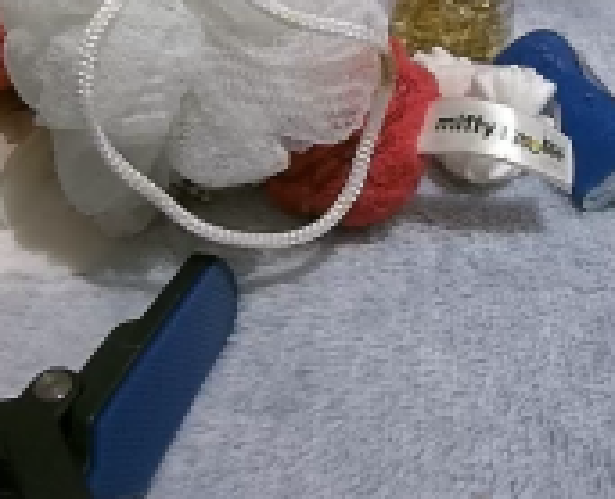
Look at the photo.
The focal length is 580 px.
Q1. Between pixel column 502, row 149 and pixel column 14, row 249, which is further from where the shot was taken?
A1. Pixel column 14, row 249, I'd say.

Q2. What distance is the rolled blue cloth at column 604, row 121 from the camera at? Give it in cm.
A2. Estimated at 12.4 cm.

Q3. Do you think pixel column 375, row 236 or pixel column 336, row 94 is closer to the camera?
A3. Pixel column 336, row 94 is the nearer one.

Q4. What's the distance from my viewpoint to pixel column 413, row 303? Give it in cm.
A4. Somewhere near 11.2 cm.

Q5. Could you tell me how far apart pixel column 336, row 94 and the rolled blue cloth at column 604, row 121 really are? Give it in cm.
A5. 7.1 cm or so.

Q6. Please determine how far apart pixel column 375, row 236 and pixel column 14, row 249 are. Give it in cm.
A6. I get 9.2 cm.

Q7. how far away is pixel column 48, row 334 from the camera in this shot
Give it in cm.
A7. The camera is 11.6 cm from pixel column 48, row 334.

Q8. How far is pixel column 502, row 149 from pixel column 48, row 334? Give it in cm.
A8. That's roughly 10.4 cm.

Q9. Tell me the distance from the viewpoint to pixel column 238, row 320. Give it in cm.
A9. Close to 11.5 cm.

